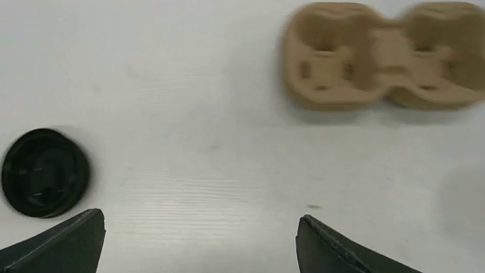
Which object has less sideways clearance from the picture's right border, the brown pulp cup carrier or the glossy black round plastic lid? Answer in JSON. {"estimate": "the brown pulp cup carrier"}
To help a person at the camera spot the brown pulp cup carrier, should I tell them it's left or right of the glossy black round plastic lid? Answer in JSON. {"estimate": "right"}
